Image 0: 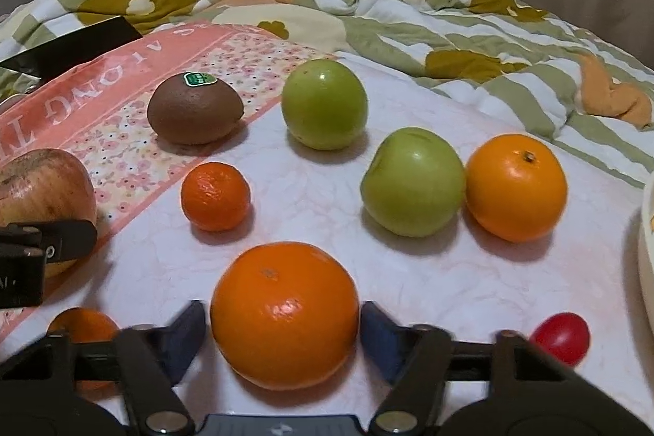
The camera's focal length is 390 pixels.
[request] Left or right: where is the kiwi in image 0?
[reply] Left.
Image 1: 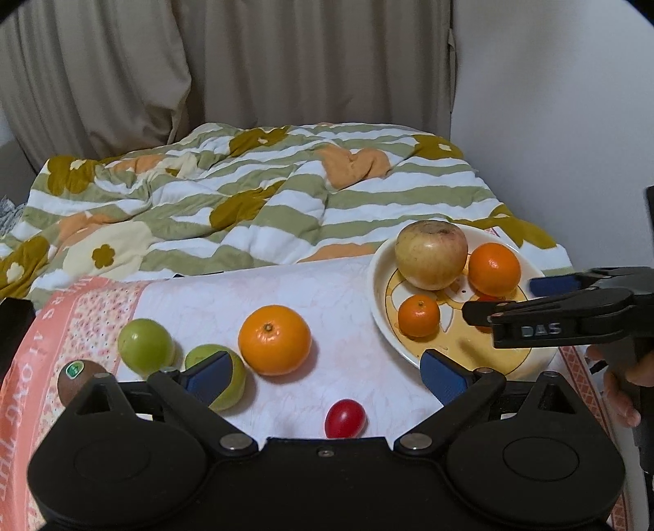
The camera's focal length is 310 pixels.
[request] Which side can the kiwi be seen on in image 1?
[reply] Left.
